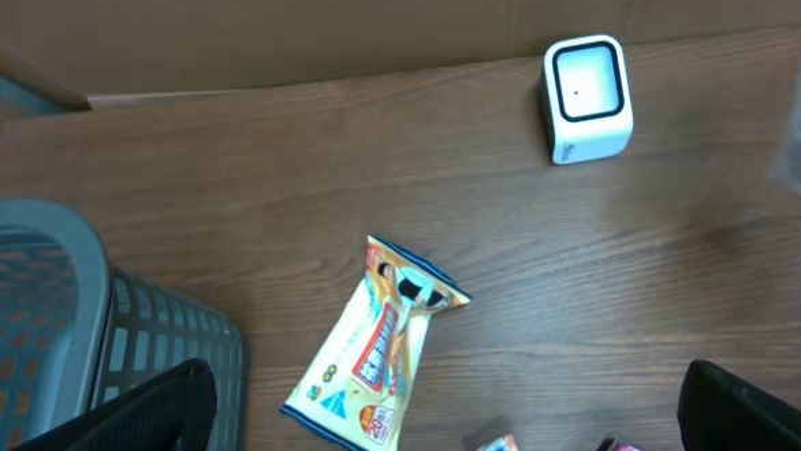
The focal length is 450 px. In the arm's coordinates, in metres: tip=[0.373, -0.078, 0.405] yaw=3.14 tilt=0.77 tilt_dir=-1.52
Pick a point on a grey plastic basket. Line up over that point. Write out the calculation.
Grey plastic basket: pixel (99, 328)
Where the gripper would land: (456, 374)
Offset right in the image ≈ -0.199 m
Offset up in the image ≈ 0.024 m
Image right, in the arm's axes = (cos(yaw), sin(yaw)) = (cos(3.14), sin(3.14)) = (-1.000, 0.002)
Image up, in the arm's axes = (-sin(yaw), cos(yaw)) = (-0.002, -1.000)
Move = offset right * image right + offset up * image up = -0.199 * (-1.000, 0.002) + 0.024 * (-0.002, -1.000) = (0.199, -0.024) m
New position = tip + move = (0.373, -0.078) + (0.199, -0.024) = (0.572, -0.102) m
Distance to move = sqrt(0.199^2 + (-0.024)^2) = 0.200 m
Already lined up (within 0.02 m)? 0.200 >= 0.02, so no
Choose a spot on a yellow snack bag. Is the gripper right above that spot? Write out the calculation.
Yellow snack bag: pixel (347, 399)
Where the gripper would land: (456, 374)
Offset right in the image ≈ -0.113 m
Offset up in the image ≈ -0.026 m
Image right, in the arm's axes = (cos(yaw), sin(yaw)) = (cos(3.14), sin(3.14)) = (-1.000, 0.002)
Image up, in the arm's axes = (-sin(yaw), cos(yaw)) = (-0.002, -1.000)
Move = offset right * image right + offset up * image up = -0.113 * (-1.000, 0.002) + (-0.026) * (-0.002, -1.000) = (0.113, 0.026) m
New position = tip + move = (0.373, -0.078) + (0.113, 0.026) = (0.486, -0.052) m
Distance to move = sqrt(0.113^2 + 0.026^2) = 0.116 m
Lined up (within 0.02 m)? 0.116 >= 0.02, so no
